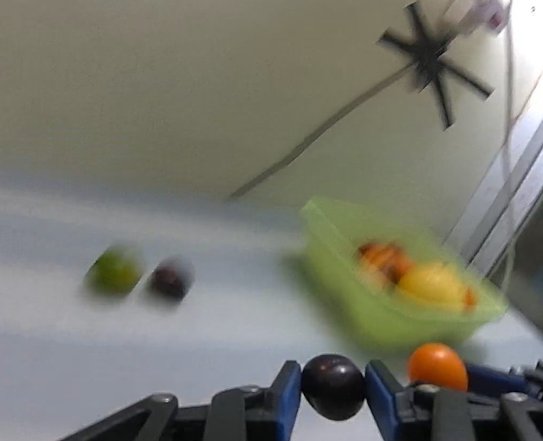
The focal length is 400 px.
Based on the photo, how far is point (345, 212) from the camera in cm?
40.8

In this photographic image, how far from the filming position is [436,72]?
0.483 metres

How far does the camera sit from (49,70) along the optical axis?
328mm

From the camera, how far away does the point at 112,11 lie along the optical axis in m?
0.325

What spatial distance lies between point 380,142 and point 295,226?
0.170m

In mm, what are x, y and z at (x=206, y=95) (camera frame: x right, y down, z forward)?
(-72, -133, 410)

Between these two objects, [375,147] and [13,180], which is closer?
[13,180]

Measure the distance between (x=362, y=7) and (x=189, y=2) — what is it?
0.194 meters

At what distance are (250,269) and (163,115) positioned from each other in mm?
192

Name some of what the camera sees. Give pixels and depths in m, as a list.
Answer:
- dark purple plum (331, 387): 0.135 m

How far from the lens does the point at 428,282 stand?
0.309 m

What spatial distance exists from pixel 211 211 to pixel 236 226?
3.7 cm

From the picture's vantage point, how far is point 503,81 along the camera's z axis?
540 millimetres

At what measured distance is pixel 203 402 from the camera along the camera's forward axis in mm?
194

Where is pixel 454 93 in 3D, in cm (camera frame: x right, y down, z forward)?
(25.5, -19.3, 52.1)

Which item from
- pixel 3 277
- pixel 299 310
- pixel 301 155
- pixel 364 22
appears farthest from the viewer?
pixel 301 155

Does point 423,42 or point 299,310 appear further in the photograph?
point 423,42

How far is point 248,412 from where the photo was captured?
101 millimetres
